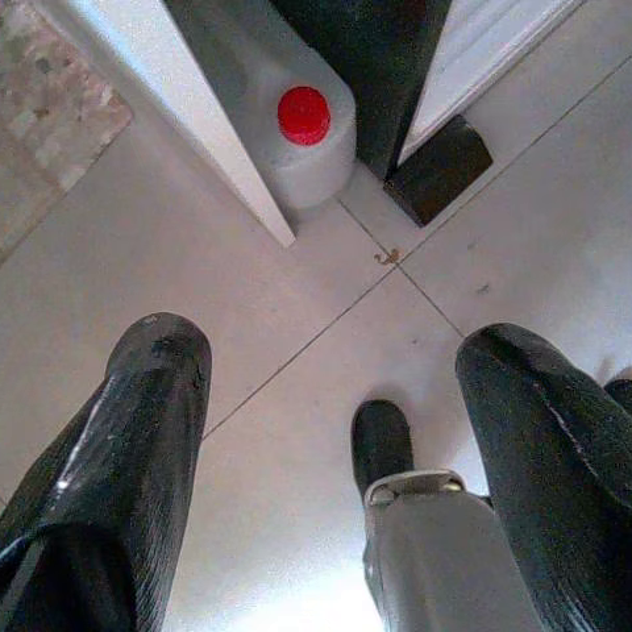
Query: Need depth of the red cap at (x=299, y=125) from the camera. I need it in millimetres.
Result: approximately 443 millimetres
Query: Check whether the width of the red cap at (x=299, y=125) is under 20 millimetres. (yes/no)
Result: no
